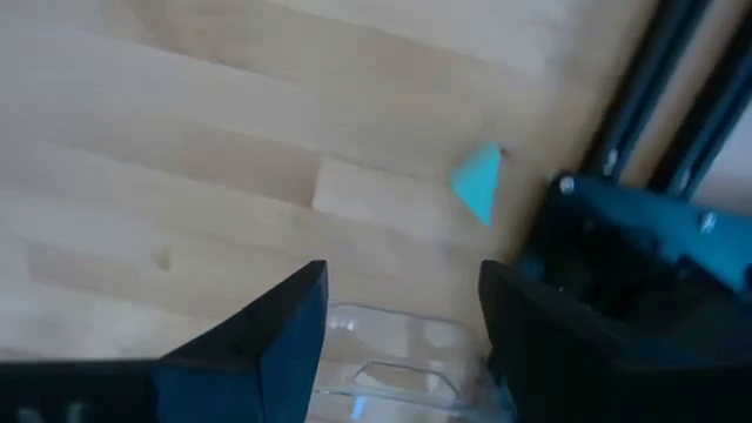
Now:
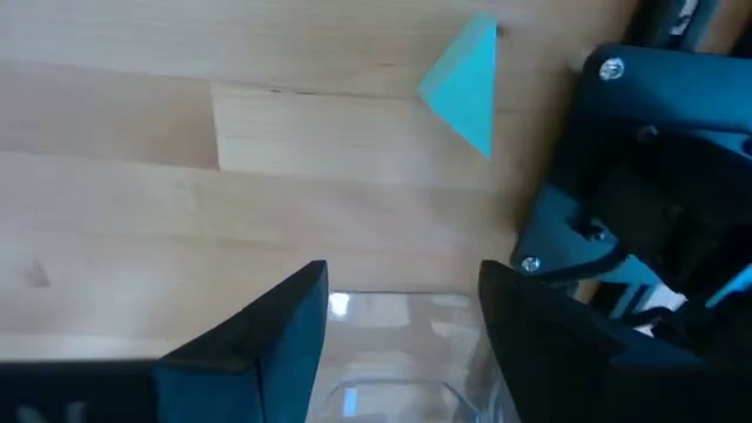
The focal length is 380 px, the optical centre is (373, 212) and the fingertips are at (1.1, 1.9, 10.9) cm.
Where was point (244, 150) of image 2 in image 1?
[331, 199]
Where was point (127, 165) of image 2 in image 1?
[251, 196]
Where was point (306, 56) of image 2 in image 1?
[383, 149]
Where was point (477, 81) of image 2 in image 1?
[486, 182]
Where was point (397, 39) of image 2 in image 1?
[441, 148]
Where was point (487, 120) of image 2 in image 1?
[489, 205]
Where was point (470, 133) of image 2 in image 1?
[479, 211]
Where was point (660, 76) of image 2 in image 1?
[598, 196]
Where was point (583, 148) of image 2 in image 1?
[548, 231]
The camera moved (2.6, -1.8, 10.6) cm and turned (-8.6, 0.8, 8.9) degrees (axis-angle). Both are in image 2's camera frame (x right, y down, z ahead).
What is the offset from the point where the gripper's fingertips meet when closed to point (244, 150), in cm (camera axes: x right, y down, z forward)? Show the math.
In image 1: (331, 199)
Lens distortion: small
Corrected for the turn = (331, 199) rotated by (8.6, -0.8, -8.9) degrees = (319, 149)
Shift in x = 319 − 244 = 75 px
Pixels from centre = 319 − 373 = -54 px
Depth = (focal length × move right − pixels from centre × move ahead) ÷ shift = (380 × 2.6 − (-54) × 10.6) ÷ 75 = (988 − (-572.4)) ÷ 75 = 1560.4 ÷ 75 = 20.8 cm
Right of the camera = (x − centre x) × depth ÷ focal length = (244 − 373) × 20.8 ÷ 380 = -7.1 cm
Down from the camera = (y − centre y) × depth ÷ focal length = (150 − 212) × 20.8 ÷ 380 = -3.4 cm
Offset = (right, down, depth) − fingertips = (-7.1, -3.4, 20.8) − (1.1, 1.9, 10.9) = (-8.2, -5.3, 9.9) cm
Between the fingers? no
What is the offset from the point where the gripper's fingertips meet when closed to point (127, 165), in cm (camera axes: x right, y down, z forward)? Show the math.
In image 1: (251, 196)
Lens distortion: small
Corrected for the turn = (251, 196) rotated by (8.6, -0.8, -8.9) degrees = (238, 158)
Shift in x = 238 − 127 = 111 px
Pixels from centre = 238 − 373 = -135 px
Depth = (focal length × move right − pixels from centre × move ahead) ÷ shift = (380 × 2.6 − (-135) × 10.6) ÷ 111 = (988 − (-1431)) ÷ 111 = 2419 ÷ 111 = 21.8 cm
Right of the camera ≈ -14.3 cm
Down from the camera ≈ -2.7 cm
Offset = (right, down, depth) − fingertips = (-14.3, -2.7, 21.8) − (1.1, 1.9, 10.9) = (-15.4, -4.6, 10.9) cm
Between the fingers? no
